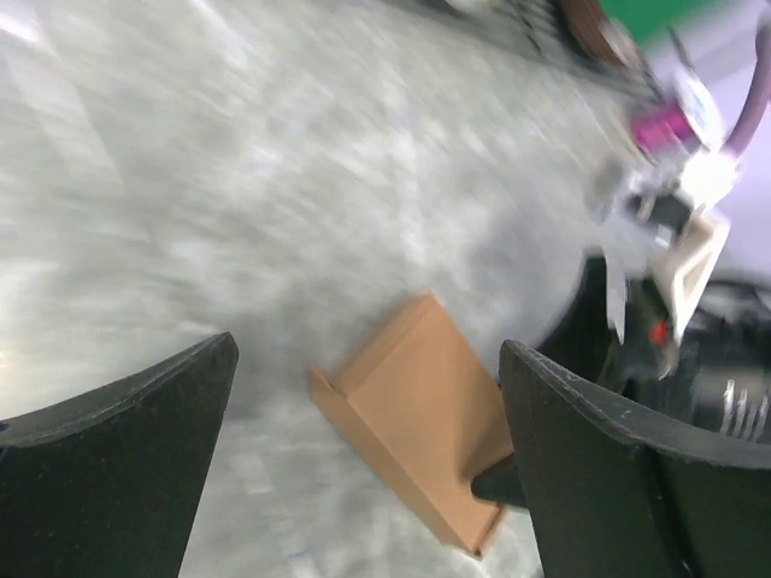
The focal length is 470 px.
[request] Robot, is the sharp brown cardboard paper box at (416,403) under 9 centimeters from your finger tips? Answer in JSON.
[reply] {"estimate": false}
